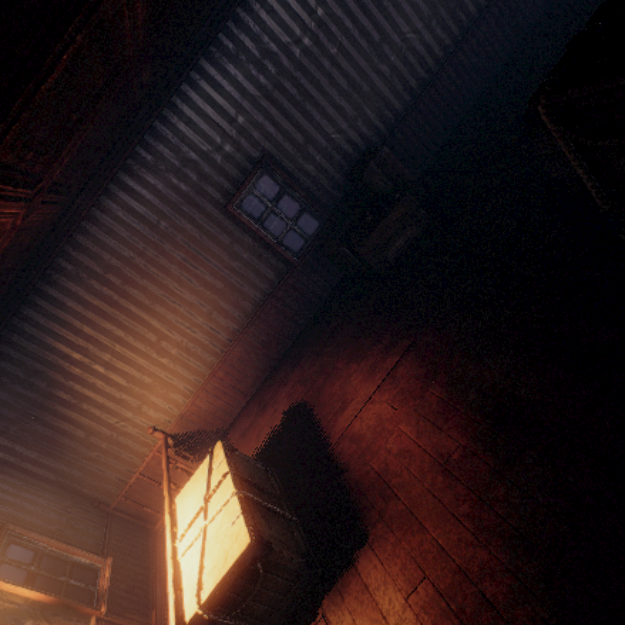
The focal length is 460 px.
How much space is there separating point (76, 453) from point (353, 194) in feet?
21.1

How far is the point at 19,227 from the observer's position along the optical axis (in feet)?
15.5

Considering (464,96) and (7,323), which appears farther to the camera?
(464,96)

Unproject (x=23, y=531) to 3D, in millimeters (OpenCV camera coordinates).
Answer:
(-3971, 3030, 6042)

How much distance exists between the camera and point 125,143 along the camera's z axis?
6.90 metres

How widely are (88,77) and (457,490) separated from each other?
14.2 feet

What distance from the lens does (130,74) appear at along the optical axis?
15.9 feet

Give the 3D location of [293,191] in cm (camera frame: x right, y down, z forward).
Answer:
(-29, -194, 780)

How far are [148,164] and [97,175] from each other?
733 mm

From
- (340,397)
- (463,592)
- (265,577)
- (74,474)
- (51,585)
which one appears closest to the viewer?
(463,592)

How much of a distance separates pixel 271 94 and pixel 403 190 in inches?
98.3

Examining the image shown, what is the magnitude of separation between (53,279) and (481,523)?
6635 mm

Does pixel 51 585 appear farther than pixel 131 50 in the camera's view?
Yes

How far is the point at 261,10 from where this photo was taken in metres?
7.22

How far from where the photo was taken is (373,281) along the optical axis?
23.8ft

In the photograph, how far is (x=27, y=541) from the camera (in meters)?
6.03

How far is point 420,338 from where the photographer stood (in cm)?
536

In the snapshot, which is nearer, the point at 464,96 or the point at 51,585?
the point at 51,585

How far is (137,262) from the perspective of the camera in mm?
7277

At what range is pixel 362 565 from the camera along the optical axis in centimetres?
388

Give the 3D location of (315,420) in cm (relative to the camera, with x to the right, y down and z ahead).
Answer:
(4, 148, 603)

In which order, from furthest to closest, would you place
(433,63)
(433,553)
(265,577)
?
(433,63)
(265,577)
(433,553)

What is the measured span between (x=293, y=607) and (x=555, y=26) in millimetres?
9218
